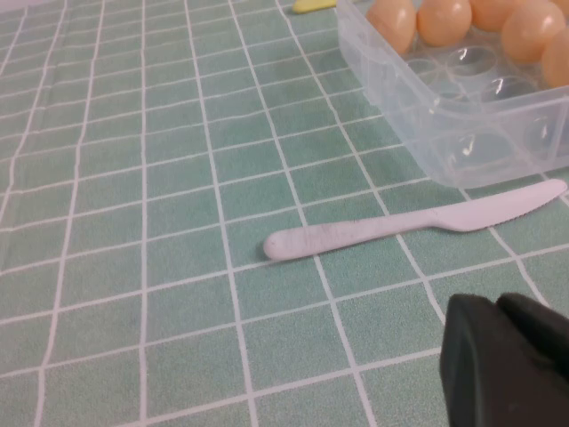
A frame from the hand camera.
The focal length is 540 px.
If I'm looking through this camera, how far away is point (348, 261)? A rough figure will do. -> 28 cm
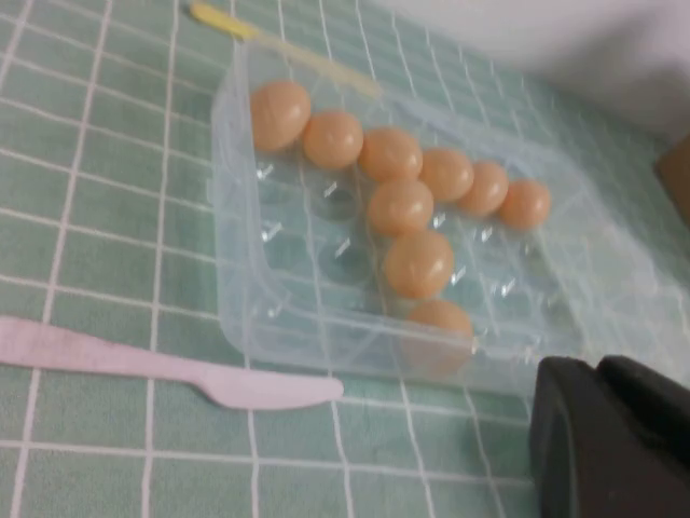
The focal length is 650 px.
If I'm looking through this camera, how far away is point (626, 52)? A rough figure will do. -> 83 cm
